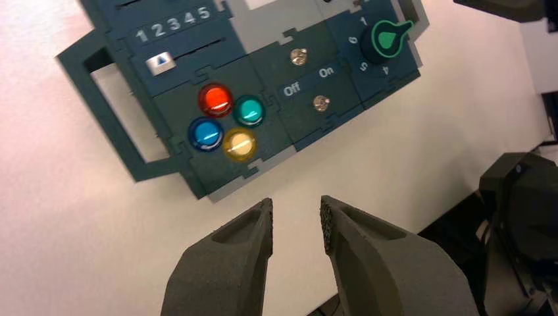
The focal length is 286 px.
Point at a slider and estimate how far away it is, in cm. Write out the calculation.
Position in the image: (161, 62)
Edges: (149, 68), (171, 59)
Span in the image = √((171 - 149)² + (68 - 59)²) = 24 px
Physical span ≈ 2.0 cm
Depth = focal length · physical span / span in the image = 286 · 2.0 / 24 = 23.8 cm
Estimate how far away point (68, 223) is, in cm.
29.7
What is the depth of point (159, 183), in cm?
32.7
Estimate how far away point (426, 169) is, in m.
0.479
